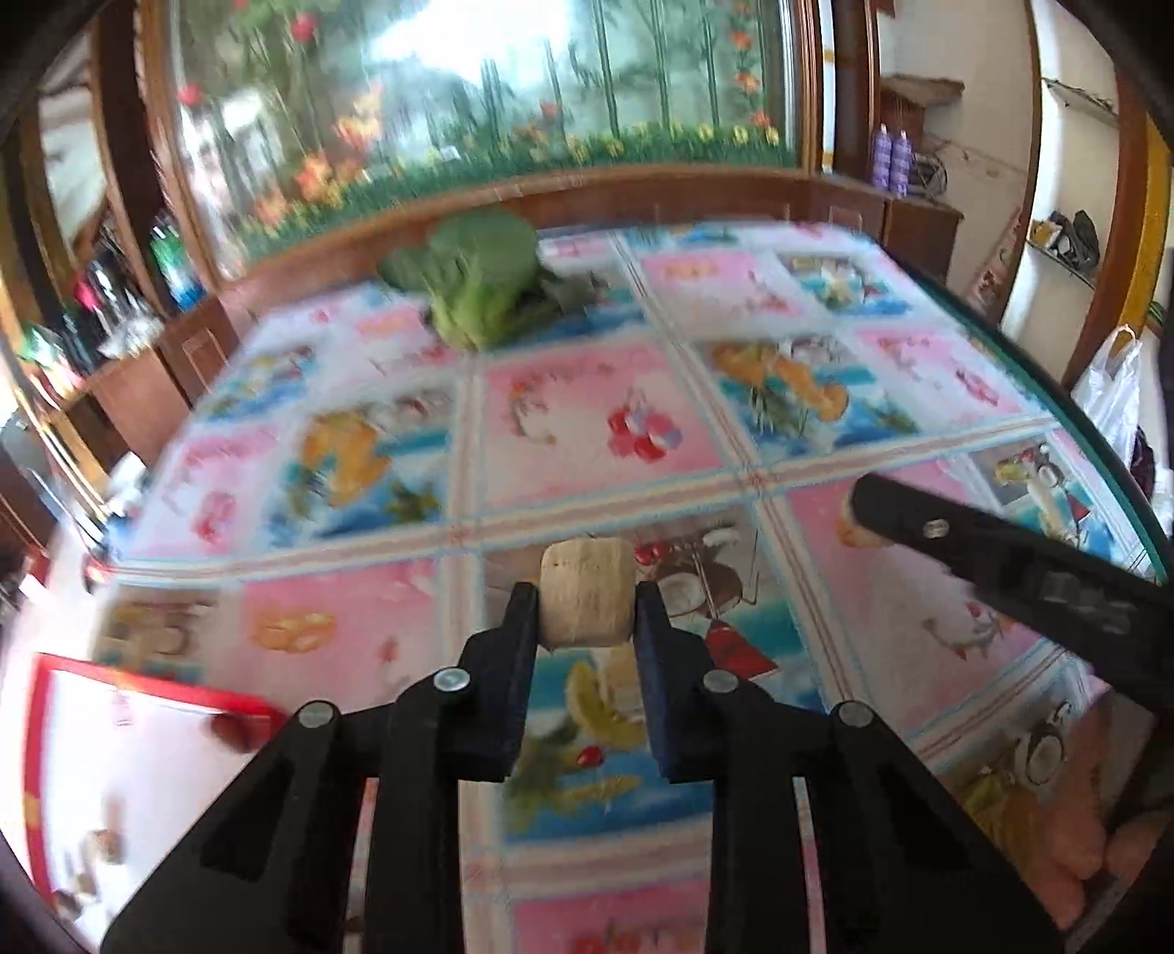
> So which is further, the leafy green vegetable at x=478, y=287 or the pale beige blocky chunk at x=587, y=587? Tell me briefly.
the leafy green vegetable
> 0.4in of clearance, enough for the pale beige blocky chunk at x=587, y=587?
no
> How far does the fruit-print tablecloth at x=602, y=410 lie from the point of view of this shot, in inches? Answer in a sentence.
That's 10.3in.
